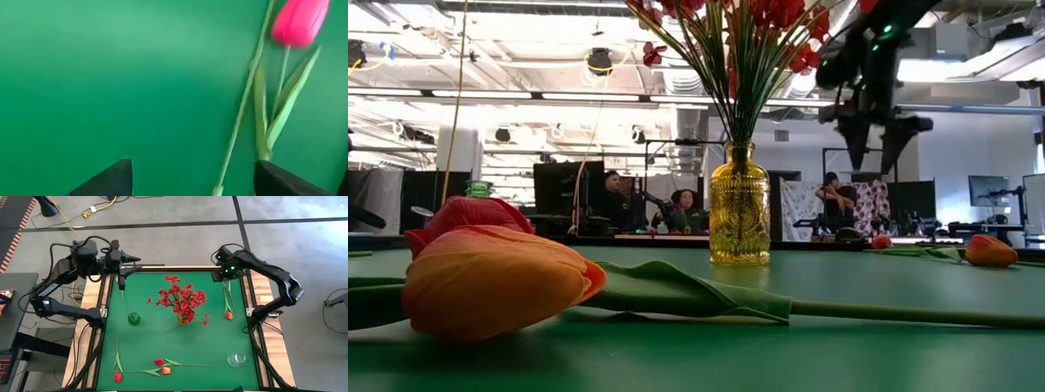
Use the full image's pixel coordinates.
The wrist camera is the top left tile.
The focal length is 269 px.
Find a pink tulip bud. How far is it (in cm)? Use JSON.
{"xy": [303, 13], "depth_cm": 19.8}
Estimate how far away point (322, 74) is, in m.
0.226
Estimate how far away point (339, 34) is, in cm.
21.8
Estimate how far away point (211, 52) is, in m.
0.229
